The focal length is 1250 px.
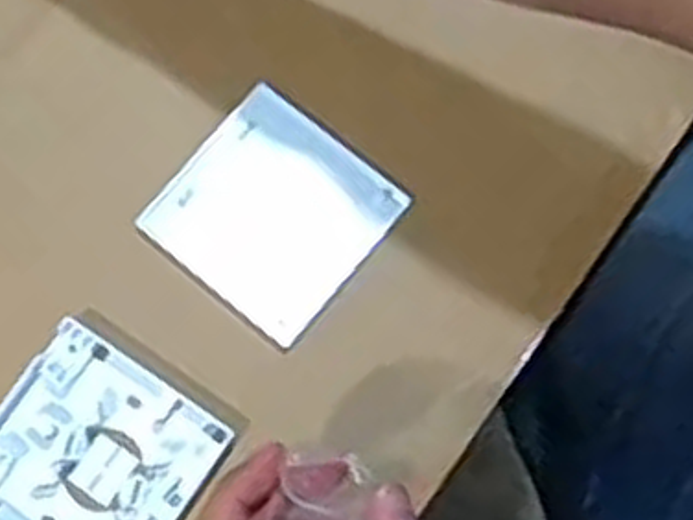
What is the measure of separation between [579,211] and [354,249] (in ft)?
0.331

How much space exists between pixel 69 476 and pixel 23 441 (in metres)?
0.024

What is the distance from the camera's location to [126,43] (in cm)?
57.0

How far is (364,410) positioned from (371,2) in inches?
7.26

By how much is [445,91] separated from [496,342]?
114mm

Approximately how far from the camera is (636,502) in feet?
1.772

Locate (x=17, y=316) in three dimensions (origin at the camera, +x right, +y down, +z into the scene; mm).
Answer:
(-147, 25, 551)

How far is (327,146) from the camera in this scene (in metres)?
0.552

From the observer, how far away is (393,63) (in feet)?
1.875

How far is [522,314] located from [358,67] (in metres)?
0.132

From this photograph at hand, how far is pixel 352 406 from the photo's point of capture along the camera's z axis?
1.738 ft

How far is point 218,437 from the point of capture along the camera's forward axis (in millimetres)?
519

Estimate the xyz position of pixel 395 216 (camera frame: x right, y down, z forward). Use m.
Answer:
(0.021, -0.019, 0.547)

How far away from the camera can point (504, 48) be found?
1.868ft

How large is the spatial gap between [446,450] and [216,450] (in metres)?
0.097

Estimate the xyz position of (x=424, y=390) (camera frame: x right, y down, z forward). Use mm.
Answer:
(32, 55, 538)

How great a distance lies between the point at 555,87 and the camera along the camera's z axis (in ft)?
1.860

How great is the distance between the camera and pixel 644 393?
1.822 ft
